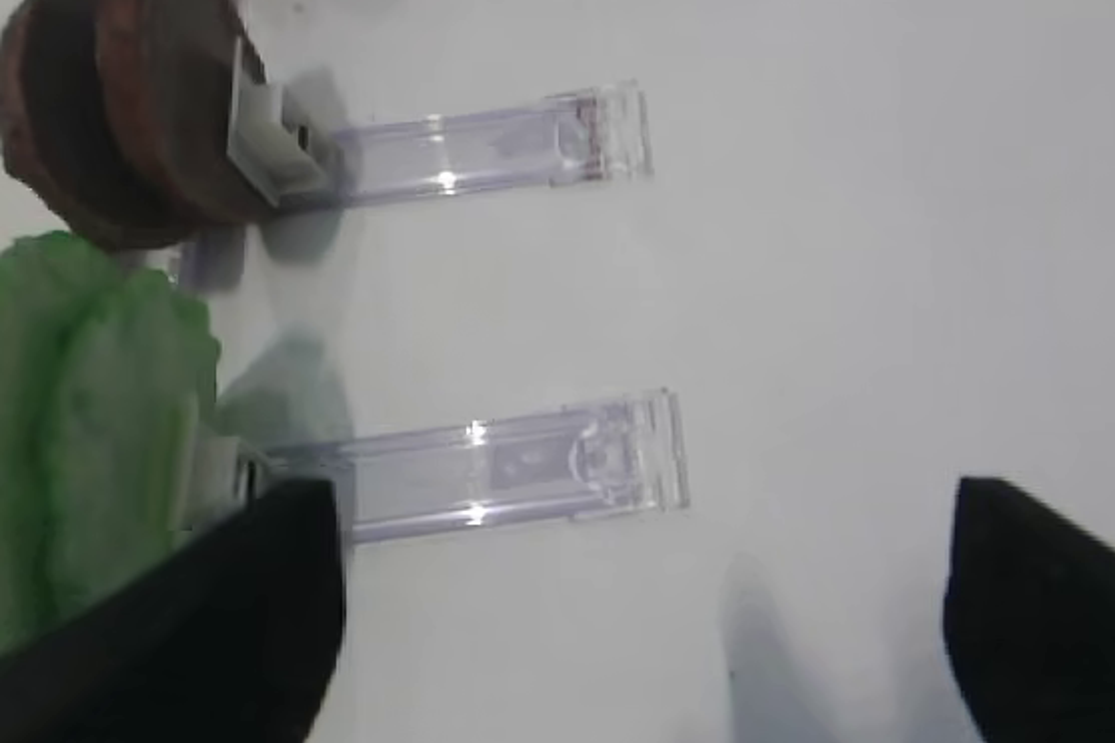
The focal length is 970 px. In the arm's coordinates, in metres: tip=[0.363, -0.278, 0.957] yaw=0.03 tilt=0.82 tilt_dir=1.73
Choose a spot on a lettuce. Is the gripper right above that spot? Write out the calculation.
Lettuce: pixel (89, 433)
Going straight down, the gripper lands at: (721, 682)
Offset right in the picture ≈ -0.143 m
Offset up in the picture ≈ 0.048 m
Picture right, in the arm's axes = (cos(yaw), sin(yaw)) = (cos(0.03), sin(0.03)) = (1.000, 0.030)
Picture up, in the arm's axes = (-sin(yaw), cos(yaw)) = (-0.030, 1.000)
Move = offset right × picture right + offset up × picture up = -0.143 × (1.000, 0.030) + 0.048 × (-0.030, 1.000) = (-0.144, 0.044) m
New position = tip + move = (0.363, -0.278) + (-0.144, 0.044) = (0.219, -0.234) m
Length of the move = √((-0.144)² + 0.044²) = 0.151 m
Lined up (within 0.02 m)? 0.151 ≥ 0.02, so no
